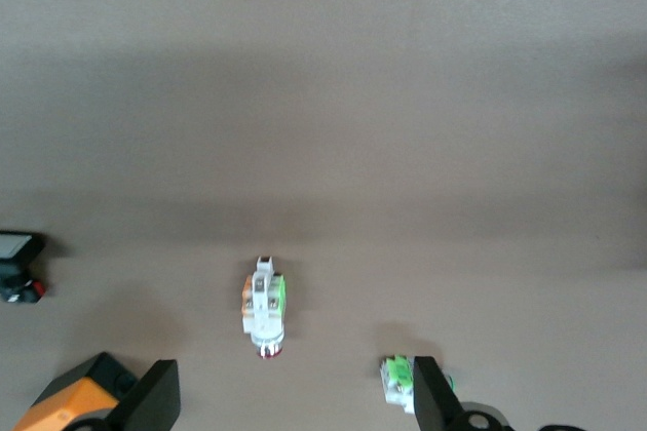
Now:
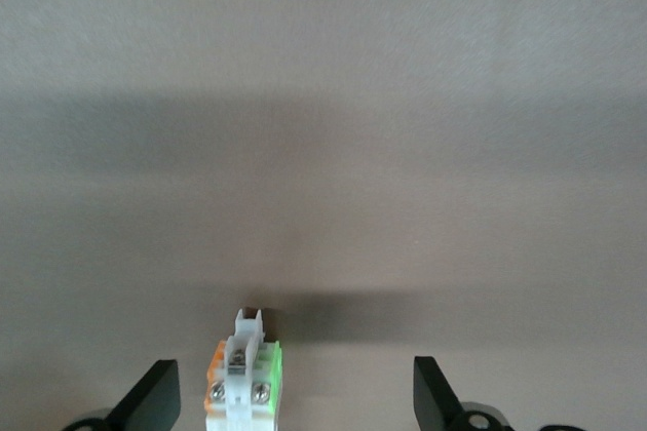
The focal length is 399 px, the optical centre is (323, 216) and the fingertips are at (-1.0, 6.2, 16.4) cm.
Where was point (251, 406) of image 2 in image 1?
[268, 311]
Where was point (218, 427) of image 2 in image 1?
[249, 323]
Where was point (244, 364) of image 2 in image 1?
[263, 287]
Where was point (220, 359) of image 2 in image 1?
[249, 285]
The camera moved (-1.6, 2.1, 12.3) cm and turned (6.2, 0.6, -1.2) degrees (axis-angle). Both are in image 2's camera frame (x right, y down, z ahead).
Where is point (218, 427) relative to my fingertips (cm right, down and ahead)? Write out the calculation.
Same point in image 1: (249, 323)
Lens distortion: small
Without the rotation = (249, 323) rotated by (-6.2, -0.6, 1.2) degrees = (239, 369)
Disparity in y = 369 - 427 = -58 px
Pixels from centre = 369 - 216 = 153 px
Depth = (focal length · move down - pixels from centre · move ahead) / disparity = (399 · 2.1 - 153 · 12.3) / (-58) = (837.9 - 1881.9) / (-58) = -1044 / (-58) = 18.0 cm
Right of the camera = (x - centre x) · depth / focal length = (218 - 323) · 18.0 / 399 = -4.7 cm
Down from the camera = (y - centre y) · depth / focal length = (427 - 216) · 18.0 / 399 = 9.5 cm
Offset = (right, down, depth) - fingertips = (-4.7, 9.5, 18.0) - (-1.0, 6.2, 16.4) = (-3.7, 3.3, 1.6) cm
Between the fingers? no
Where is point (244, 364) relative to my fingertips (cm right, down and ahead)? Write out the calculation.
Same point in image 1: (263, 287)
Lens distortion: small
Without the rotation = (263, 287) rotated by (-6.2, -0.6, 1.2) degrees = (255, 331)
Disparity in y = 331 - 364 = -33 px
Pixels from centre = 331 - 216 = 115 px
Depth = (focal length · move down - pixels from centre · move ahead) / disparity = (399 · 2.1 - 115 · 12.3) / (-33) = (837.9 - 1414.5) / (-33) = -576.6 / (-33) = 17.5 cm
Right of the camera = (x - centre x) · depth / focal length = (244 - 323) · 17.5 / 399 = -3.5 cm
Down from the camera = (y - centre y) · depth / focal length = (364 - 216) · 17.5 / 399 = 6.5 cm
Offset = (right, down, depth) - fingertips = (-3.5, 6.5, 17.5) - (-1.0, 6.2, 16.4) = (-2.5, 0.3, 1.1) cm
Between the fingers? maybe
